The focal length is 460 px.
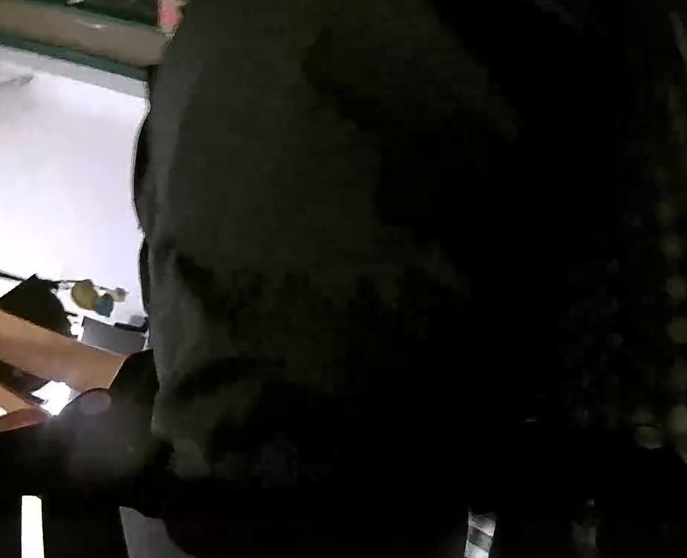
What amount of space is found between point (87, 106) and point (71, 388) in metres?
1.862

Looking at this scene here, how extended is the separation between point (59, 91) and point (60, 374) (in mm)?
1944

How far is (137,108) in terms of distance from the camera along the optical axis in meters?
2.042

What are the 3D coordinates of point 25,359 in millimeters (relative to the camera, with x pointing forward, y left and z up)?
(716, 605, -184)

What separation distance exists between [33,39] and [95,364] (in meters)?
2.084

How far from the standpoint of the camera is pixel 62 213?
1.922 meters

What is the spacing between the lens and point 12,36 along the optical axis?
170.0cm

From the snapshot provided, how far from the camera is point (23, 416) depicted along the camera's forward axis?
0.644 meters

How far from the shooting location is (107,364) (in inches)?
30.39

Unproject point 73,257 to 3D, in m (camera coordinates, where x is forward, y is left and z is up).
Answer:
(1.926, 1.301, 0.062)

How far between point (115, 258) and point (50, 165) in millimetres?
611

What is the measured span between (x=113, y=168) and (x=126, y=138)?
0.571 feet

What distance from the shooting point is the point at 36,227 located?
185.6 cm

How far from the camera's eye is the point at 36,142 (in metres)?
1.891

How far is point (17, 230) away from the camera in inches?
71.17

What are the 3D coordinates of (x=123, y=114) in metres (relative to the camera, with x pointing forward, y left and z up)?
(2.036, 1.139, 0.828)

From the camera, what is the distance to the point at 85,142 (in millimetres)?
1988
